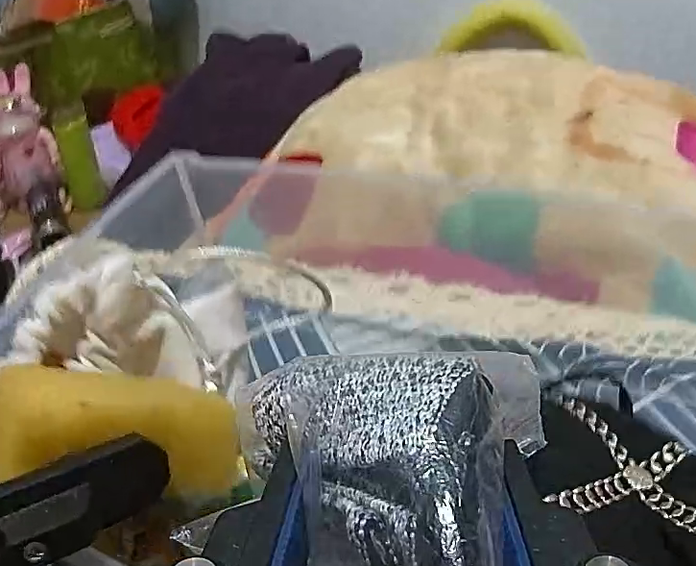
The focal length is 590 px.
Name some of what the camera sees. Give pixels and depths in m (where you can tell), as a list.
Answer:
- sponge (102, 415): 0.124 m
- chain (658, 498)
- clear bag (398, 487)

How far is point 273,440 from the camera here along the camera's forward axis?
12.6 centimetres

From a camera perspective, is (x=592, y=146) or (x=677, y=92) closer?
(x=592, y=146)

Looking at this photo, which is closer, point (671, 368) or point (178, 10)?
point (671, 368)

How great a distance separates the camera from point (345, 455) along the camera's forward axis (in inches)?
4.02

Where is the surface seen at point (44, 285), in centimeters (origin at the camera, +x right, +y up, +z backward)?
(-10.6, 0.0, -18.8)

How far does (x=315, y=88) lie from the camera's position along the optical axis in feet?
2.403

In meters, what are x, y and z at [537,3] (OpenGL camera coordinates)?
(0.436, 0.673, -1.254)

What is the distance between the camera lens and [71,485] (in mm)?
107

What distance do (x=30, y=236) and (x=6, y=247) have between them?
0.044 meters

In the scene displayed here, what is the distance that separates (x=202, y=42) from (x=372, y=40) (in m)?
0.543

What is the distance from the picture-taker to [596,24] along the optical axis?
1.221 m

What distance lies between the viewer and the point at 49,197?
0.914 metres

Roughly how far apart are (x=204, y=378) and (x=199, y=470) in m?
0.042

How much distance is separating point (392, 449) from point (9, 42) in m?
1.634

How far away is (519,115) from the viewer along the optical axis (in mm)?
598

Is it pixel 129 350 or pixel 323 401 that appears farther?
pixel 129 350

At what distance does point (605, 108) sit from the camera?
593 millimetres
